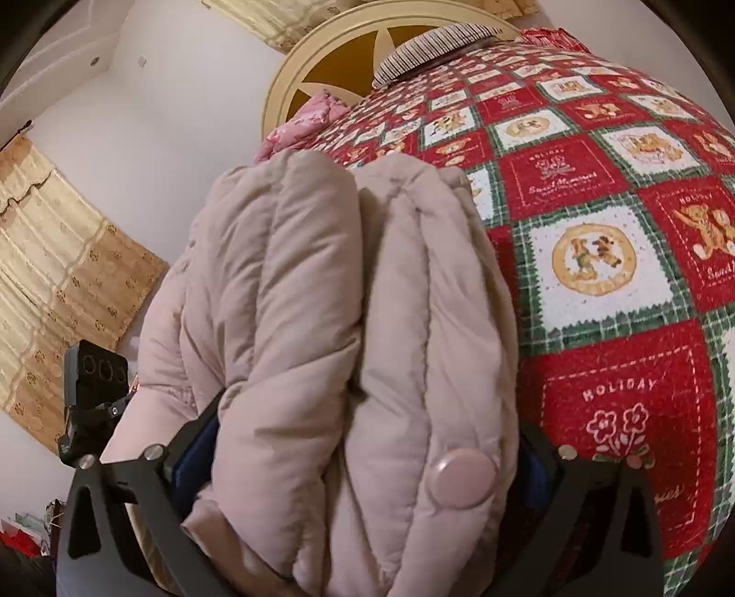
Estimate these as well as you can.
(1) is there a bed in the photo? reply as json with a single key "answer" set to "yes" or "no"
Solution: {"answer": "yes"}
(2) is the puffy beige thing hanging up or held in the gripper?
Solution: it's bunched up and held in the gripper.
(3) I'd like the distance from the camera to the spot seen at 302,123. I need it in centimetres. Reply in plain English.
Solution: Estimated at 110.0cm.
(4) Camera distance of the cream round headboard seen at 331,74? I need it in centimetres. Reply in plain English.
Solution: Maybe 116.2cm.
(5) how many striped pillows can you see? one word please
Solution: one
